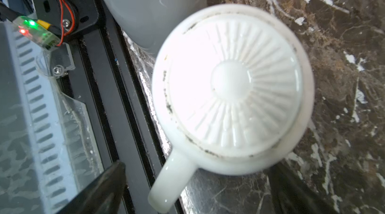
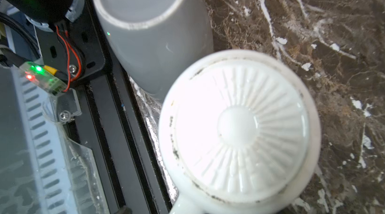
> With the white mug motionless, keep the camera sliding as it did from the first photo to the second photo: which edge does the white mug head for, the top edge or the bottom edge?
The bottom edge.
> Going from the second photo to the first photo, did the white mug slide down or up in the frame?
Up.
